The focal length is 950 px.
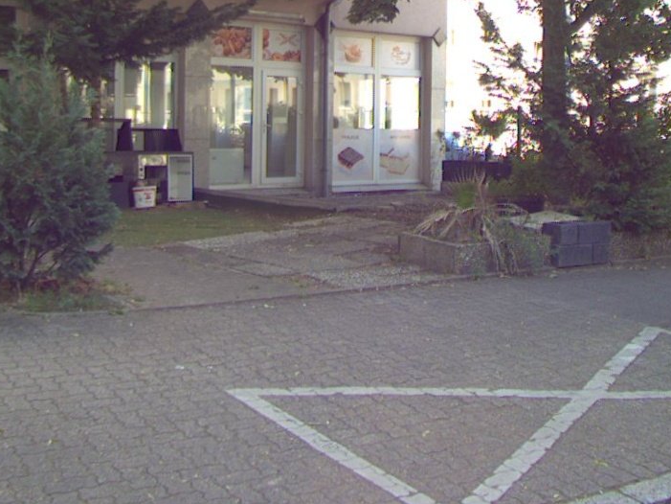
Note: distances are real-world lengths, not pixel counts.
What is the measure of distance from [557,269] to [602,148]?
1.85 metres

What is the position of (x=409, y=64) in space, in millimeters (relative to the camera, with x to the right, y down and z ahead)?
(1528, -3734, 19468)

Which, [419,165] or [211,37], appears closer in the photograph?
[211,37]

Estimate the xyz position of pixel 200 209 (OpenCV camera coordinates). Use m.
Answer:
(-2.00, -0.60, 13.98)

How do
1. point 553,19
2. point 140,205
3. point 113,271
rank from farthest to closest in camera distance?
point 140,205, point 553,19, point 113,271

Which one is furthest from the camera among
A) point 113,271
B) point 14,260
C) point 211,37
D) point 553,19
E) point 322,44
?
point 322,44

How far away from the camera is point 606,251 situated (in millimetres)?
9721

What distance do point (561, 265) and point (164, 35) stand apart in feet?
21.4

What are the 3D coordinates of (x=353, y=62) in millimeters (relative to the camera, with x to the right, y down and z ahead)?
(360, -3587, 18547)

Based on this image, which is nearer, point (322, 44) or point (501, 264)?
point (501, 264)

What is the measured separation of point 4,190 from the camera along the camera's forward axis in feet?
22.9

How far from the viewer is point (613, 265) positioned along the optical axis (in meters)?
9.56

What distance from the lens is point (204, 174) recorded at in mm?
16409

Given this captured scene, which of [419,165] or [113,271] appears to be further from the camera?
[419,165]

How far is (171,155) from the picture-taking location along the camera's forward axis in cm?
1553

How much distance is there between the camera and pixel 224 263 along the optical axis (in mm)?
9168

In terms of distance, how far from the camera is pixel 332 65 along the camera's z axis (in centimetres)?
1790

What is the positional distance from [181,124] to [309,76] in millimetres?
2939

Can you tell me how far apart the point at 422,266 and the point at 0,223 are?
12.8 ft

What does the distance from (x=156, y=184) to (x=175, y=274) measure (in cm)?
658

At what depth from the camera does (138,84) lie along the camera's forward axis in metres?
27.2

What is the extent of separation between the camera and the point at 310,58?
58.2 feet

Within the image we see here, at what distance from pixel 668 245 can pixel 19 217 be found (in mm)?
6820
